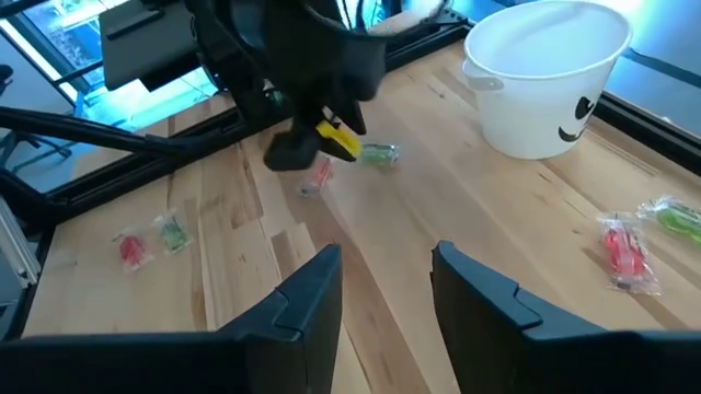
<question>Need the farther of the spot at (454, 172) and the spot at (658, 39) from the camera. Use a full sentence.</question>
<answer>Of the two, the spot at (454, 172) and the spot at (658, 39), the farther is the spot at (658, 39).</answer>
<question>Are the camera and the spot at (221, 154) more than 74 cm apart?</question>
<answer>Nope</answer>
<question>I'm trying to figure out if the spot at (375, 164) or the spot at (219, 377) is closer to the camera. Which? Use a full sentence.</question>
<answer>Checking the spot at (375, 164) against the spot at (219, 377), the one with less depth is the spot at (219, 377).</answer>
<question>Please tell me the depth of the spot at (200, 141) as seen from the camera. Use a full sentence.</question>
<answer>The scene depth at the spot at (200, 141) is 55.0 cm.</answer>
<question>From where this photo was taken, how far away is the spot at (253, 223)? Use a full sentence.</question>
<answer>From the viewpoint of this photo, the spot at (253, 223) is 44.1 cm away.</answer>
